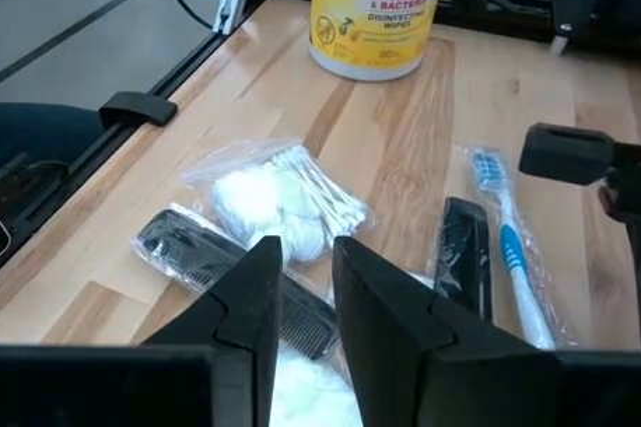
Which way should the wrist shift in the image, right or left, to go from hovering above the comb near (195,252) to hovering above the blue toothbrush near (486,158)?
Right
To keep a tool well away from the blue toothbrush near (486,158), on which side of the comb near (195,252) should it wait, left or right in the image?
Left
